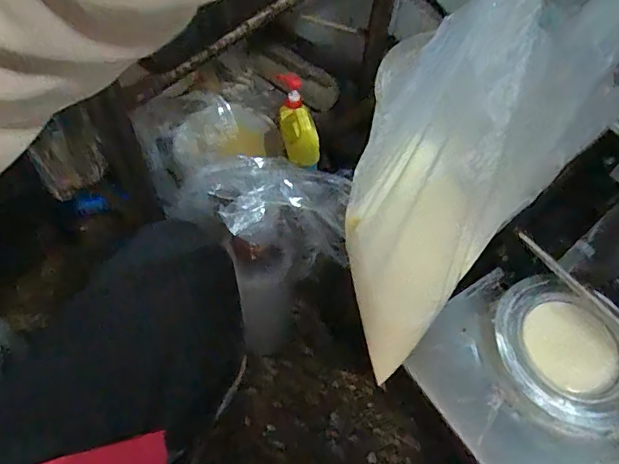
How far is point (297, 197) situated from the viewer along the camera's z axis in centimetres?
48.5

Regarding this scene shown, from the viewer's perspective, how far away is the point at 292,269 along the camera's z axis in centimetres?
92.0

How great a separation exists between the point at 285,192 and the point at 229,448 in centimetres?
56.2

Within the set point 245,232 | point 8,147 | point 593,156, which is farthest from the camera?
point 245,232

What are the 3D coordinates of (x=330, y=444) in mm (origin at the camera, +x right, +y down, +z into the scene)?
(36, 374, 861)

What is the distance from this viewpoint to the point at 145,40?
18.8cm

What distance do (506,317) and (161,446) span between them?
319 millimetres

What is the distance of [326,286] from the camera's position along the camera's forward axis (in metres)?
0.950

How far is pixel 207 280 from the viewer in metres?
0.901

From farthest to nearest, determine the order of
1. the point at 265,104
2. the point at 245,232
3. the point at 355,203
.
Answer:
the point at 265,104 > the point at 245,232 > the point at 355,203

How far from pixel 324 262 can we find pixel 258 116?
0.340 meters

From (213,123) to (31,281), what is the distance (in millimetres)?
432

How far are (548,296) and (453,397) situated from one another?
125mm

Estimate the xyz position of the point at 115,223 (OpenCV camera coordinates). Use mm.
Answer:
(-337, -14, 851)

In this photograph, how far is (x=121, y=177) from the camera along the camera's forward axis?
80.0cm

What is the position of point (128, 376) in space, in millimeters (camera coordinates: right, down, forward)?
(-320, 256, 865)

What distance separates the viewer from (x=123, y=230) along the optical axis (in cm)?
85.4

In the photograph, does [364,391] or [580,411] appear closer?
[580,411]

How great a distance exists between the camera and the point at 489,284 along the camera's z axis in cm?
44.1

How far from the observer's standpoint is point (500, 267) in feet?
1.488

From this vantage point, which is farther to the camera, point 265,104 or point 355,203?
point 265,104

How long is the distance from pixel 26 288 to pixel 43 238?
9.6cm
